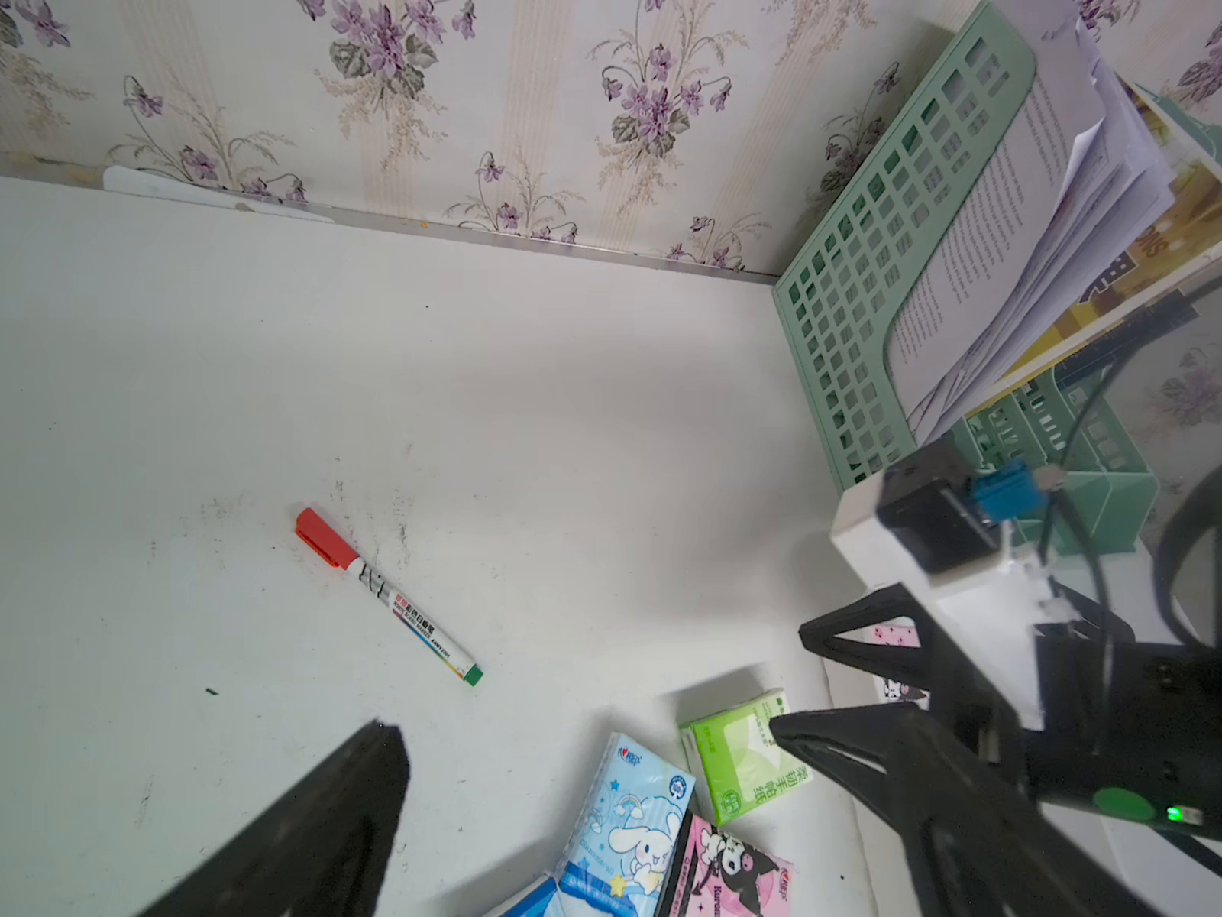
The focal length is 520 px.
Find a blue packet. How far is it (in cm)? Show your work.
Location: (622, 845)
Opposite edges: (579, 820), (674, 851)
Size in the image = √((674 − 579)² + (851 − 820)²) = 100 px
Real size ≈ 5.7 cm
Distance = focal length × real size ÷ size in the image = 520 × 5.7 ÷ 100 = 29.6 cm
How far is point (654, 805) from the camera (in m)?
0.29
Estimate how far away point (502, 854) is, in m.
0.28
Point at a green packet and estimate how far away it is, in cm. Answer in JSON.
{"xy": [733, 750], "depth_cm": 32.5}
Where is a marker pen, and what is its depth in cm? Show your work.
Location: (316, 533)
Opposite edges: (299, 516), (477, 682)
Size in the image = √((477 − 299)² + (682 − 516)²) = 243 px
Real size ≈ 14.2 cm
Distance = focal length × real size ÷ size in the image = 520 × 14.2 ÷ 243 = 30.4 cm
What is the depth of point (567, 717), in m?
0.32
